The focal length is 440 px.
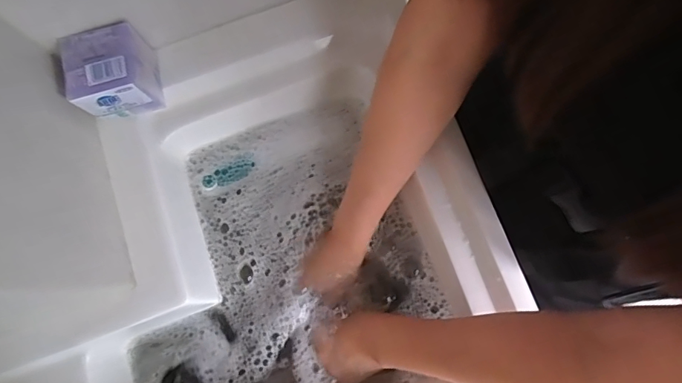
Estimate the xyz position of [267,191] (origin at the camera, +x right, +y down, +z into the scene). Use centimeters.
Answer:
(-9.1, 0.0, 54.0)

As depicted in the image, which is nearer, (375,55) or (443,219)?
(443,219)

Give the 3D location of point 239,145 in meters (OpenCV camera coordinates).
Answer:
(-0.127, -0.058, 0.552)

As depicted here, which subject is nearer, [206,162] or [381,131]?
[381,131]

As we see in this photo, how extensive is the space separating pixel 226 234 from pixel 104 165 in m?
0.156

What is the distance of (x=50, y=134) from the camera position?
1.504 ft

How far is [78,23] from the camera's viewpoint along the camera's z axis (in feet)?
1.403

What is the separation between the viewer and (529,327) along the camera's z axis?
35.0 cm

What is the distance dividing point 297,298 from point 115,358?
0.218 m

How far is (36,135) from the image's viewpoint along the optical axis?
0.453 m

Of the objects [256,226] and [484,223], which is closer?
[484,223]

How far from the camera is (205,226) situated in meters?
0.535

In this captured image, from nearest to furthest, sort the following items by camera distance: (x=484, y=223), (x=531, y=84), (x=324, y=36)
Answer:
(x=531, y=84)
(x=484, y=223)
(x=324, y=36)

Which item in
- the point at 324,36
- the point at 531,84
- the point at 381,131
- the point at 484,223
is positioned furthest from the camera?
the point at 324,36

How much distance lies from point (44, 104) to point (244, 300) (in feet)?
0.962

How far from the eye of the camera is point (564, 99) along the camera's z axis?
227 millimetres

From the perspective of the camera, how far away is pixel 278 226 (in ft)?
1.743

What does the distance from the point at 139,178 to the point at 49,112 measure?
11.5 centimetres

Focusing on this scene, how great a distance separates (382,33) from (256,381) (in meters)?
0.433

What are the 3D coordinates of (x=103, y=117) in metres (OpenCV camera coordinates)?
(-0.256, -0.080, 0.475)

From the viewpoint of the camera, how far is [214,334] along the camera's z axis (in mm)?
514

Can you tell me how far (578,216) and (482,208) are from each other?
12.9 centimetres

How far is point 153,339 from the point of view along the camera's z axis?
1.707 feet
